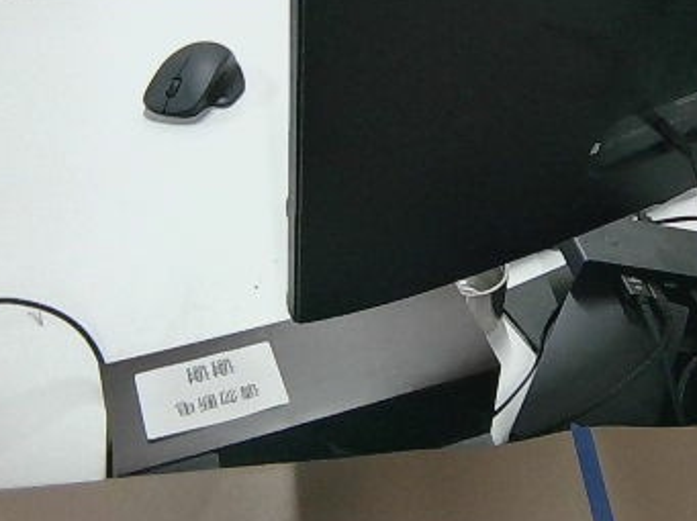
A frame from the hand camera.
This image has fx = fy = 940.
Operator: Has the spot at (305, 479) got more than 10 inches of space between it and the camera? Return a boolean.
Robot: True
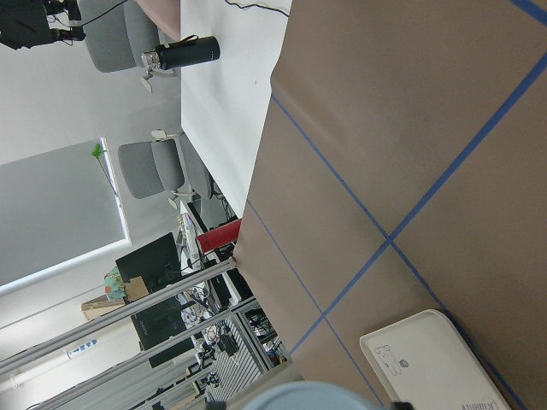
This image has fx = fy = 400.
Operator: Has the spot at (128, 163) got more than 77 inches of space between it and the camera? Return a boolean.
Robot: True
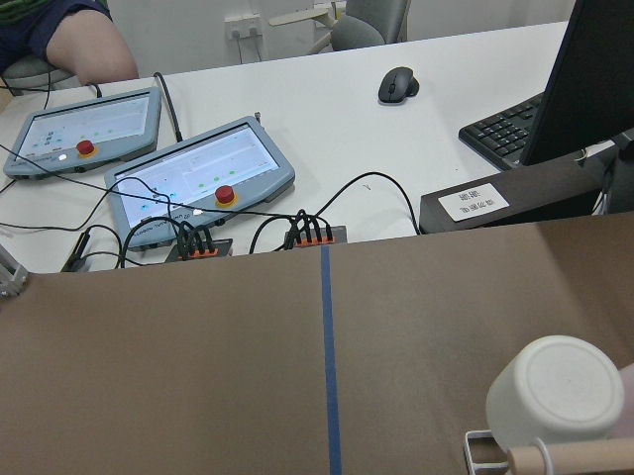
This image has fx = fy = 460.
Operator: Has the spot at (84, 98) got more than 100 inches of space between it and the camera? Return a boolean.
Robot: False
